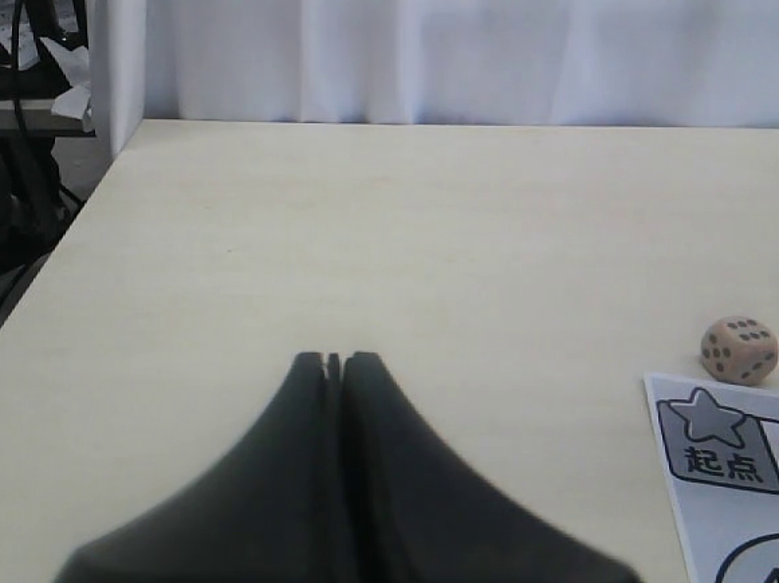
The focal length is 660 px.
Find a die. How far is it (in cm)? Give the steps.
Pixel: (739, 350)
Endpoints: (739, 316), (739, 383)
Span in pixels = 383 - 316 = 67 px
Real span ≈ 3.7 cm
Distance from the camera = focal length * real span / span in pixels = 660 * 3.7 / 67 = 36.4 cm
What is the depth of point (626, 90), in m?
0.659
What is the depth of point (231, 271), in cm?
47.7
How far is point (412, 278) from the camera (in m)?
0.467
